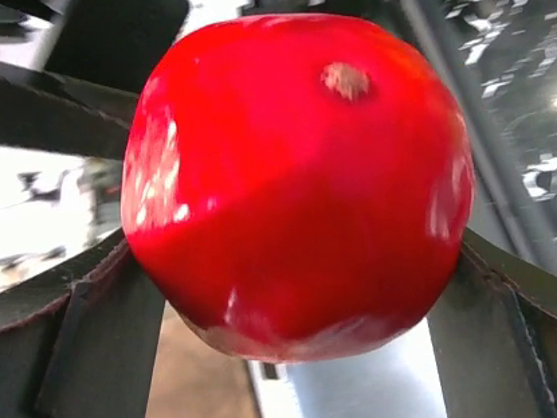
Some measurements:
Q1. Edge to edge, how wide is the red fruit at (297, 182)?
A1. It's about 6.8 cm across.

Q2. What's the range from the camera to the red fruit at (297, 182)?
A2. 8.4 cm or so.

